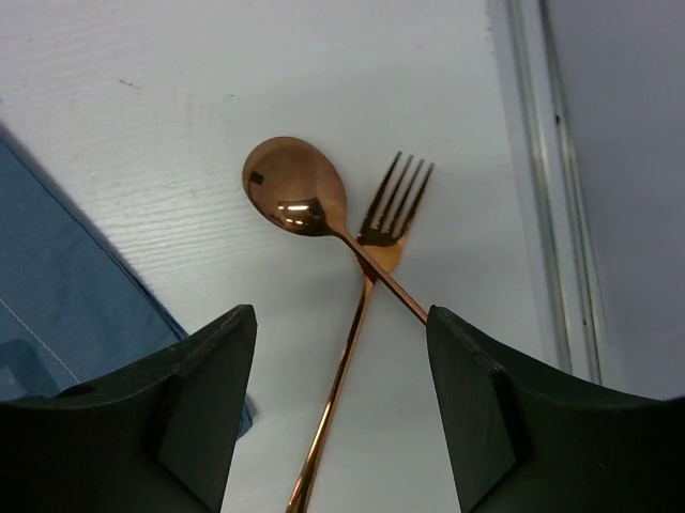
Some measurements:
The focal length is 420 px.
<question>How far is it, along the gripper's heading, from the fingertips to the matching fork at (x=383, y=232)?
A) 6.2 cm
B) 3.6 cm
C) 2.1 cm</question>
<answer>A</answer>
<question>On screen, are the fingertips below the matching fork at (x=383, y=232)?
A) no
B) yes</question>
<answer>B</answer>
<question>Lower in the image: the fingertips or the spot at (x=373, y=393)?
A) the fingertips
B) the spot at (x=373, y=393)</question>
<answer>B</answer>
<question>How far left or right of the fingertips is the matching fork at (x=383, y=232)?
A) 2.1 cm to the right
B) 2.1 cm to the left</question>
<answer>A</answer>
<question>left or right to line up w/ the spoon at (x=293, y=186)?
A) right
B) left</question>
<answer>B</answer>
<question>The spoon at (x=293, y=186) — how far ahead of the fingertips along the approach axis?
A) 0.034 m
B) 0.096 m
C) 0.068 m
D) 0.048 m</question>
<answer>C</answer>
